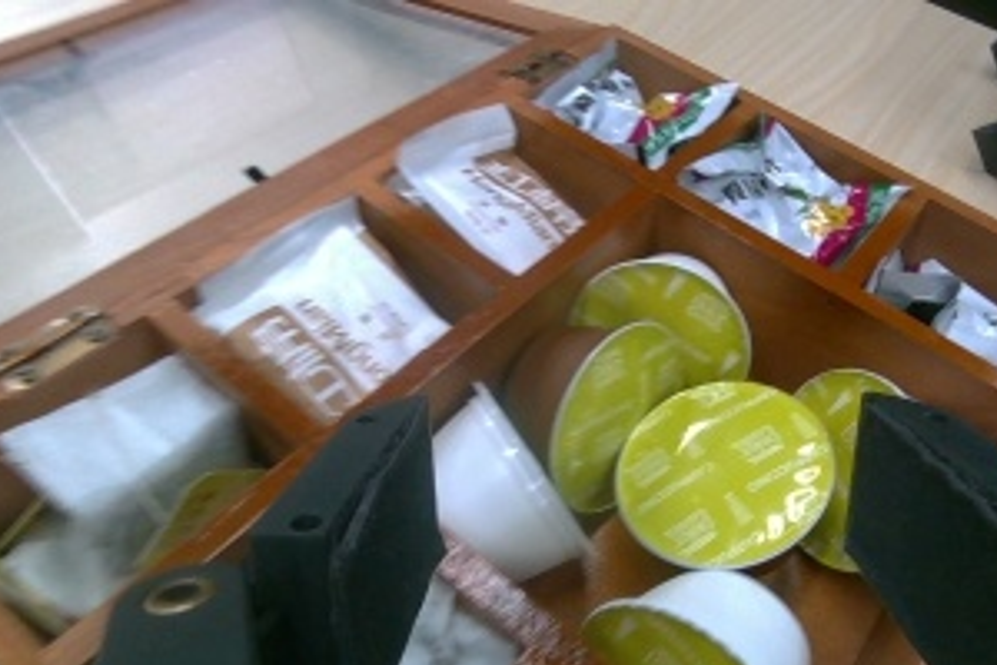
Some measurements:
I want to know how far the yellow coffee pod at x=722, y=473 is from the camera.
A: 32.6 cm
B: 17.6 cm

B

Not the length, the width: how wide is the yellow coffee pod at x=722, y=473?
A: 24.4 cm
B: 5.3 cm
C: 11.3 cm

B

